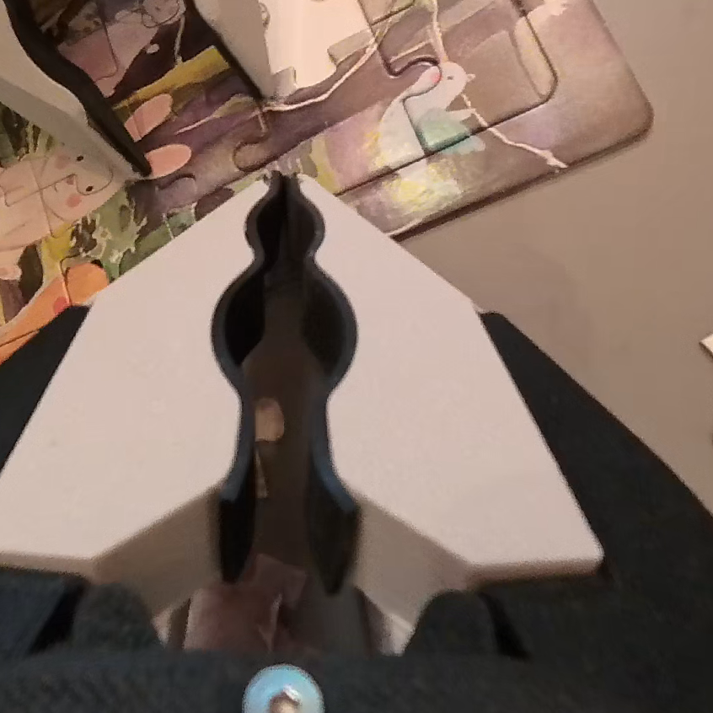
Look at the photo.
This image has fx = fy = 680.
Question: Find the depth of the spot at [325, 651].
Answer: 15.3 centimetres

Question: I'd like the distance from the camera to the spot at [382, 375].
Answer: 8.7 centimetres

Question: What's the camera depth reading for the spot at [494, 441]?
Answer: 8.0 centimetres

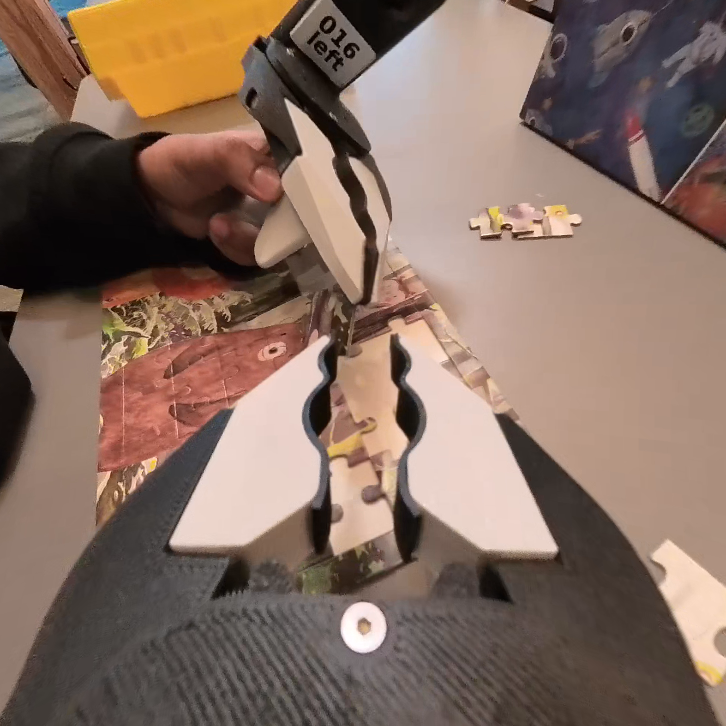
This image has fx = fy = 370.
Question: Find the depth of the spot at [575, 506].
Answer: 6.9 centimetres

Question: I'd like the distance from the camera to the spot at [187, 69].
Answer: 42.7 centimetres

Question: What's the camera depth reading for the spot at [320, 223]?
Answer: 15.4 centimetres

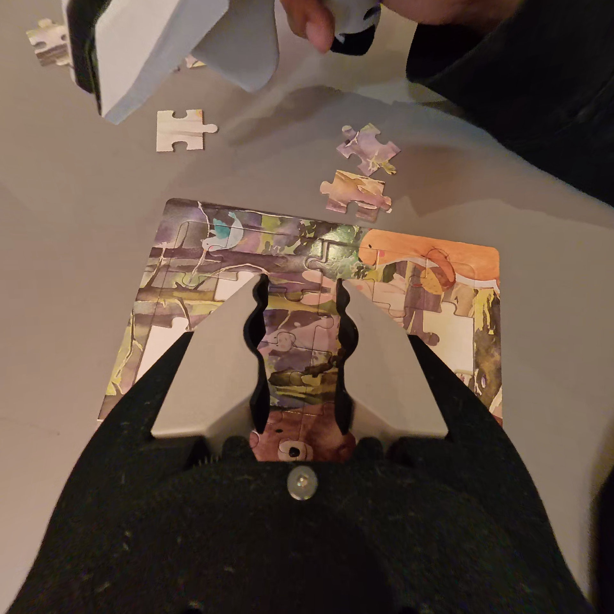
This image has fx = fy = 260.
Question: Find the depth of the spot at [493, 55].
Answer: 14.9 centimetres

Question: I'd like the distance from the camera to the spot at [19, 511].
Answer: 12.6 centimetres

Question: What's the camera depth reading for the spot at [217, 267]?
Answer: 15.8 centimetres

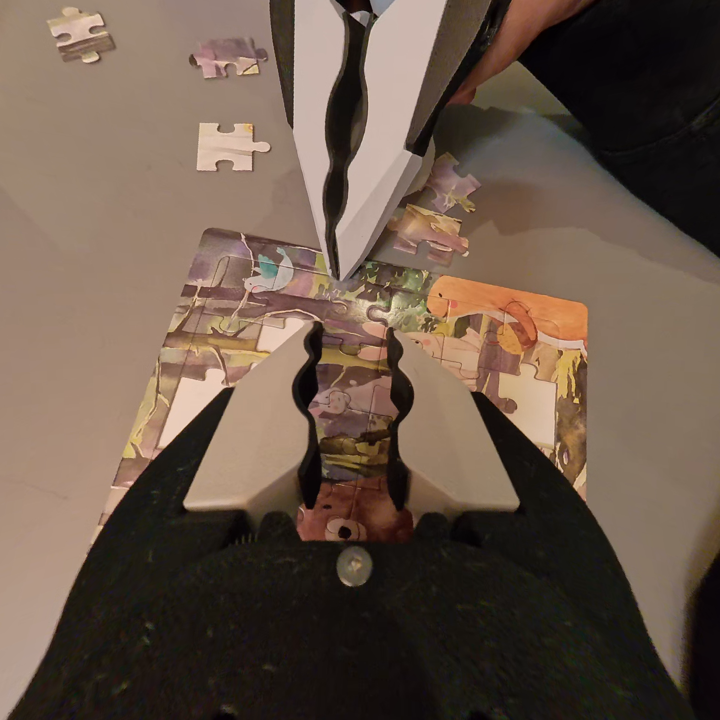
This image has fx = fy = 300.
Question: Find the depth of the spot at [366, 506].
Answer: 13.9 centimetres

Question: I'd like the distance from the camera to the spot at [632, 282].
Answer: 17.6 centimetres

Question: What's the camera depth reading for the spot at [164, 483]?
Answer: 6.7 centimetres

